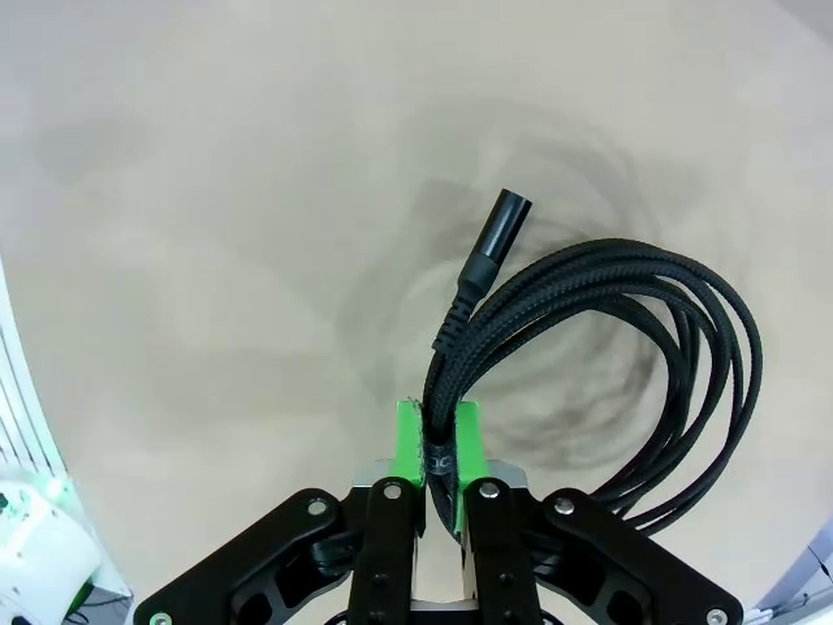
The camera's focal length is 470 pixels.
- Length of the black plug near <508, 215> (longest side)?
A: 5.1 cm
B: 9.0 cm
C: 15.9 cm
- A
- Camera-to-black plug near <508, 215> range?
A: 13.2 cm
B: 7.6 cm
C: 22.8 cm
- A
